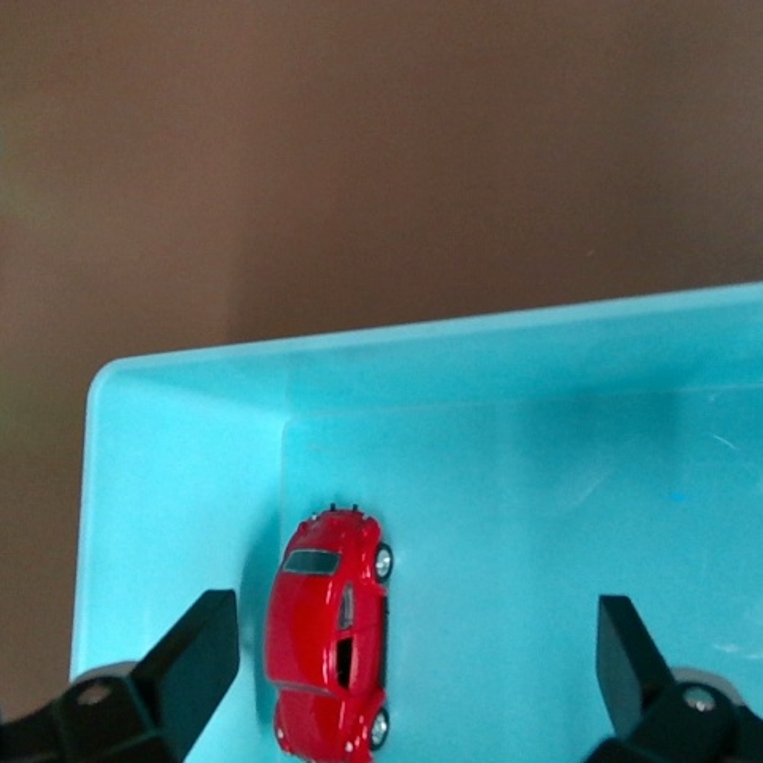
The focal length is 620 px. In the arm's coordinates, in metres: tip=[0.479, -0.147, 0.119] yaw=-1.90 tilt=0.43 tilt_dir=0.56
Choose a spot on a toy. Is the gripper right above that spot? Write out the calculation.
Toy: pixel (326, 620)
Going straight down, the gripper lands at: (524, 555)
Error right in the picture ≈ -0.076 m
Error up in the picture ≈ -0.024 m
Picture right, in the arm's axes = (cos(yaw), sin(yaw)) = (cos(-1.90), sin(-1.90)) = (-0.323, -0.946)
Picture up, in the arm's axes = (-sin(yaw), cos(yaw)) = (0.946, -0.323)
Move = error right × picture right + error up × picture up = -0.076 × (-0.323, -0.946) + (-0.024) × (0.946, -0.323) = (0.002, 0.080) m
New position = tip + move = (0.479, -0.147) + (0.002, 0.080) = (0.481, -0.067) m
Distance to move = √(0.002² + 0.080²) = 0.080 m
Lined up (within 0.02 m)? 0.080 ≥ 0.02, so no
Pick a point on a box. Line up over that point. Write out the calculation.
Box: pixel (739, 457)
Going straight down, the gripper lands at: (524, 555)
Error right in the picture ≈ 0.090 m
Error up in the picture ≈ 0.040 m
Picture right, in the arm's axes = (cos(yaw), sin(yaw)) = (cos(-1.90), sin(-1.90)) = (-0.323, -0.946)
Picture up, in the arm's axes = (-sin(yaw), cos(yaw)) = (0.946, -0.323)
Move = error right × picture right + error up × picture up = 0.090 × (-0.323, -0.946) + 0.040 × (0.946, -0.323) = (0.009, -0.098) m
New position = tip + move = (0.479, -0.147) + (0.009, -0.098) = (0.488, -0.245) m
Distance to move = √(0.009² + (-0.098)²) = 0.098 m
Lined up already (within 0.02 m)? 0.098 ≥ 0.02, so no
